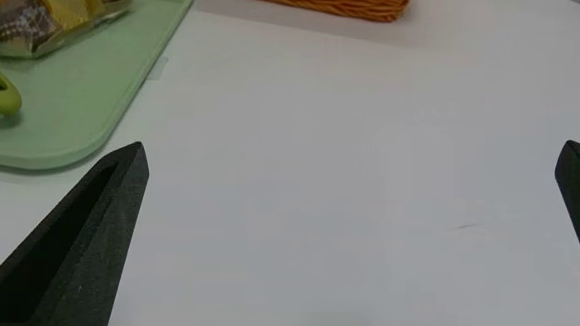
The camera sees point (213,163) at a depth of 12 in.
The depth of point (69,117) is 12 in.
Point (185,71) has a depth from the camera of 14 in.
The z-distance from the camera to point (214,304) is 9 in.
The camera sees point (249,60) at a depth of 15 in.
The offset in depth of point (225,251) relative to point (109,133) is -2 in.
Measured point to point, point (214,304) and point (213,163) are 4 in apart.
